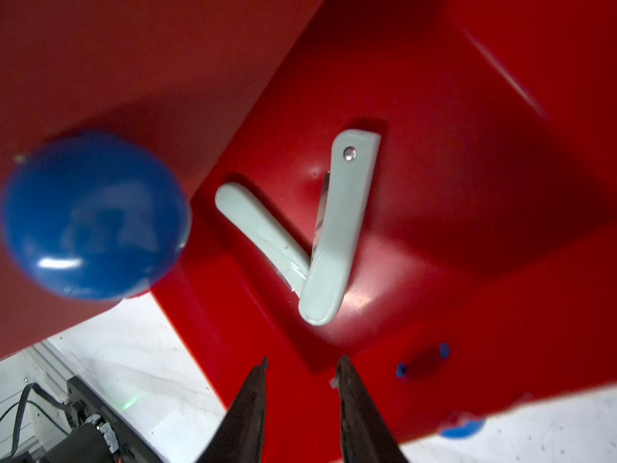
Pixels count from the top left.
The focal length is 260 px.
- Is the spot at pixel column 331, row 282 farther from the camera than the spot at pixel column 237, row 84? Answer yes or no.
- Yes
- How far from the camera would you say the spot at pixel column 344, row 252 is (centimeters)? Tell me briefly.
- Depth: 13.4 centimetres.
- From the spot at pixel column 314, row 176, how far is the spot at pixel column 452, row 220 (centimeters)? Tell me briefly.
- About 7.3 centimetres.
